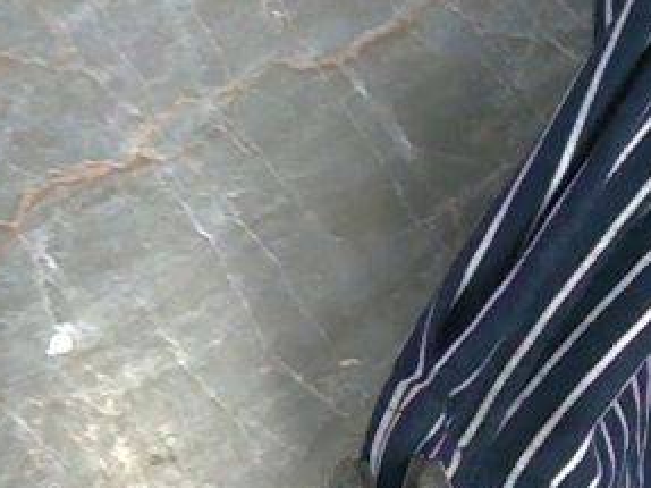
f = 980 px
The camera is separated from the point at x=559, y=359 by 16.5cm.
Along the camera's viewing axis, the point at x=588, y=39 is 20.9cm out.
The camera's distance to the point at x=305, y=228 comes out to 20.5cm.
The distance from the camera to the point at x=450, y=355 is 15.6cm.
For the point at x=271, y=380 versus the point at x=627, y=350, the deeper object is the point at x=271, y=380.
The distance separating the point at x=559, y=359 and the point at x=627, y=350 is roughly 1.7cm.
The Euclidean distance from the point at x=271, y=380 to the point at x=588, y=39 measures 9.8cm.
